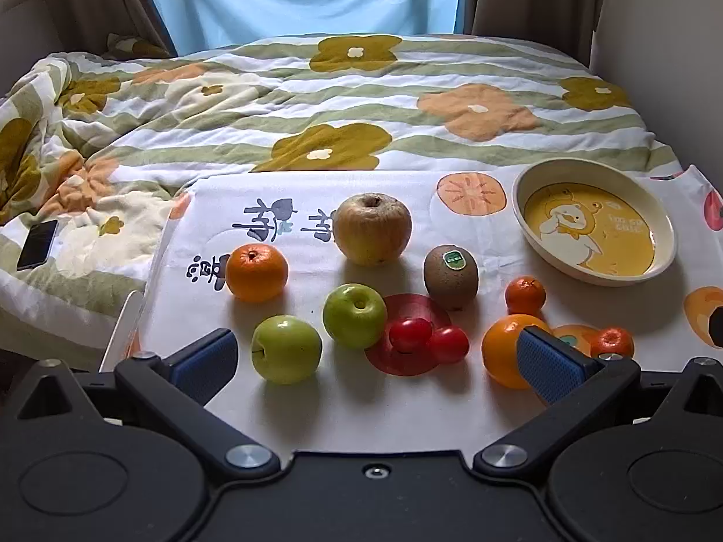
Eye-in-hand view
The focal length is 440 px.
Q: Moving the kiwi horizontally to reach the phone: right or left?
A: left
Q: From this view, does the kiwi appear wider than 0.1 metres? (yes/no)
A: No.
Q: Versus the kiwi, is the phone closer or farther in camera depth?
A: farther
